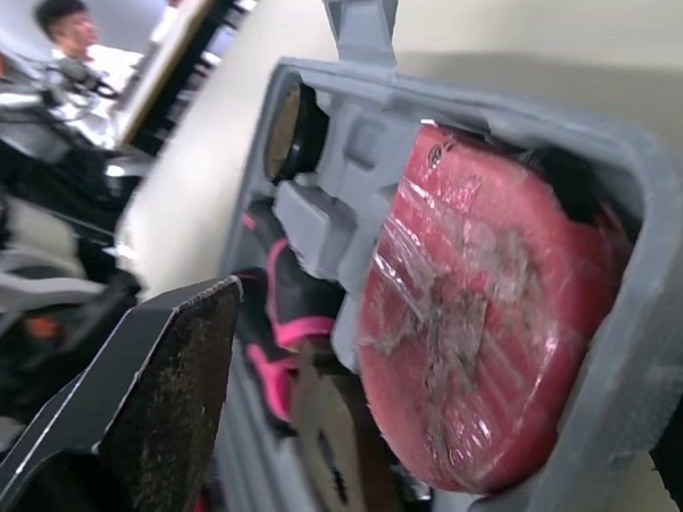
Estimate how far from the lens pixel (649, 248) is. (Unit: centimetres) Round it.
6
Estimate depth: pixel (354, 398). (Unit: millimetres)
128
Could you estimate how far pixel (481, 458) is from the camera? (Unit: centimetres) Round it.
8
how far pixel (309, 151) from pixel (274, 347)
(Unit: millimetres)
67
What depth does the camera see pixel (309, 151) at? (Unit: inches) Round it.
7
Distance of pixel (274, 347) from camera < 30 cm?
yes
